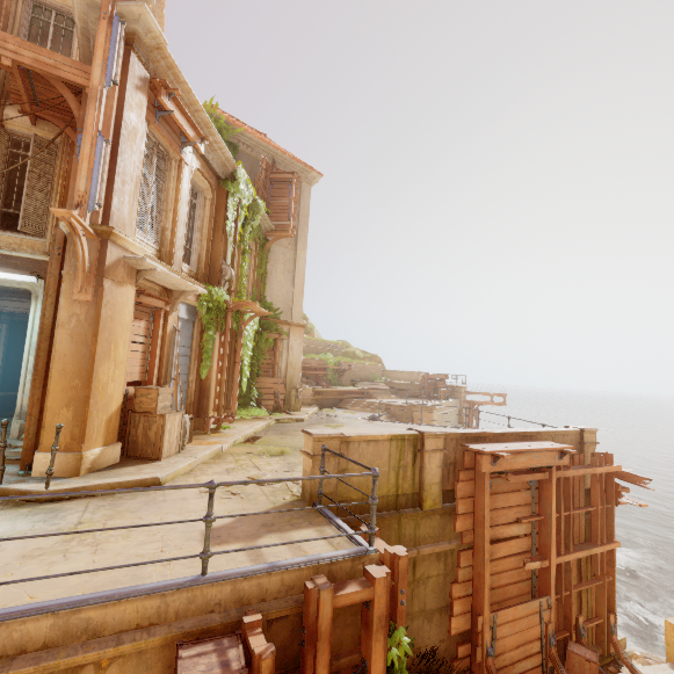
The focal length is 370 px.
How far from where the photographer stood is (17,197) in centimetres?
1515

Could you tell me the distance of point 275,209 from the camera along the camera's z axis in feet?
60.4

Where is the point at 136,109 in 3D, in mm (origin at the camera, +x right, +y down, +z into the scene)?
(-4247, -4810, 7812)

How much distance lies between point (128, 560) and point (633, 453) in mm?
76443

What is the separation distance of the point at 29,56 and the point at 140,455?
8408mm

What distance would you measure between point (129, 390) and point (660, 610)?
23.6m

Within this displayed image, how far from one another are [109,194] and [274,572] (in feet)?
23.8

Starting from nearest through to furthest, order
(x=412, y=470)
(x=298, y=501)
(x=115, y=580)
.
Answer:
(x=115, y=580) → (x=298, y=501) → (x=412, y=470)

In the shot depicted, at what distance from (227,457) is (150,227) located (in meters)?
6.11

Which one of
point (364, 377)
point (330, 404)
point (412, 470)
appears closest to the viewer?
point (412, 470)

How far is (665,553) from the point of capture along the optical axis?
23.2m

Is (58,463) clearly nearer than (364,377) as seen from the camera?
Yes

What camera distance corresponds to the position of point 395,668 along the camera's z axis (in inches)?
174

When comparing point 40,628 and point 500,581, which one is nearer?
point 40,628

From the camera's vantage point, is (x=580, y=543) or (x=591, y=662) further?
(x=580, y=543)

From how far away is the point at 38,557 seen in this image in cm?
418

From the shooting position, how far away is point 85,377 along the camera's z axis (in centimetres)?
677

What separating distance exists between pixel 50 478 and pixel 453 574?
294 inches

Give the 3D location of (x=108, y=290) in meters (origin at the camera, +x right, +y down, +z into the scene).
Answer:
(-4.39, -0.89, 7.12)

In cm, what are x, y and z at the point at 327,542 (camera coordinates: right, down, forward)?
(-13, 273, 496)

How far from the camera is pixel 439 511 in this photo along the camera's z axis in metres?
7.42

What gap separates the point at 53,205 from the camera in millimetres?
9683

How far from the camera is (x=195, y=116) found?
10.1 metres
